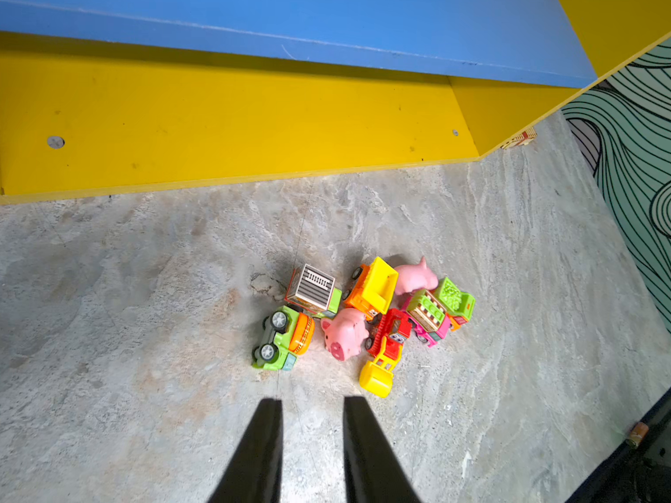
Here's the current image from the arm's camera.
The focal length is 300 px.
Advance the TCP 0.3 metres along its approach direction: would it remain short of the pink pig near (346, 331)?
no
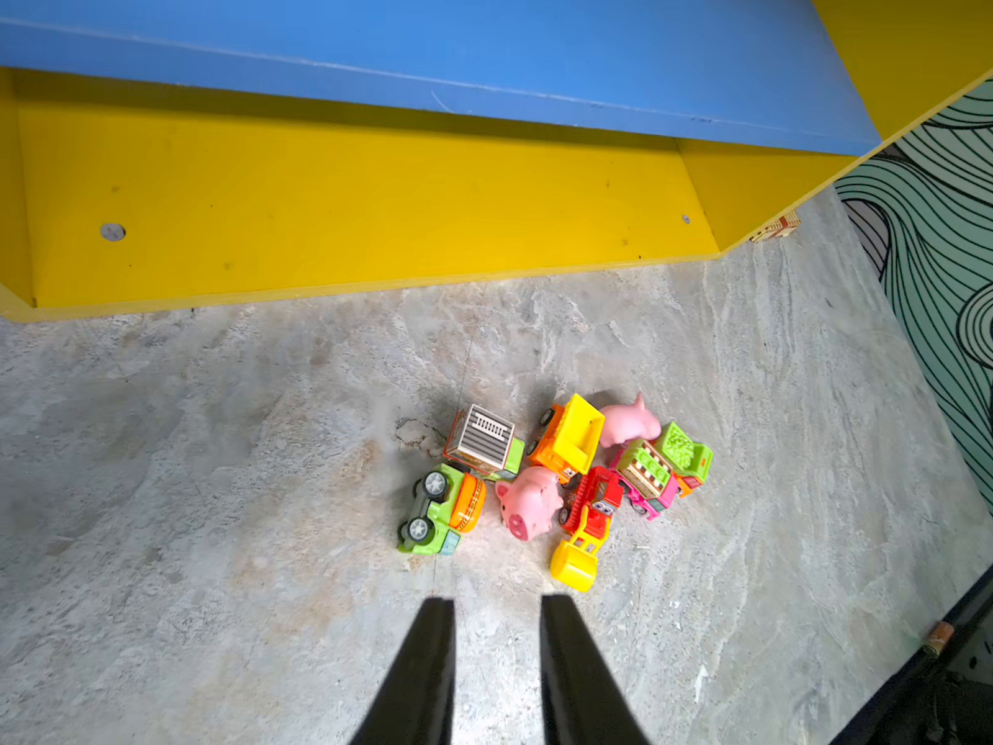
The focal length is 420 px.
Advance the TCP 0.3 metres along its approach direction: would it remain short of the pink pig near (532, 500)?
no
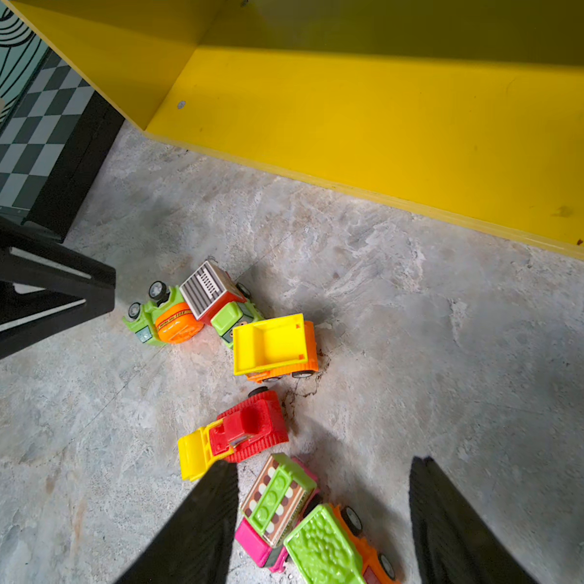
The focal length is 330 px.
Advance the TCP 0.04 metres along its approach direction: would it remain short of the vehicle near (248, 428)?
yes
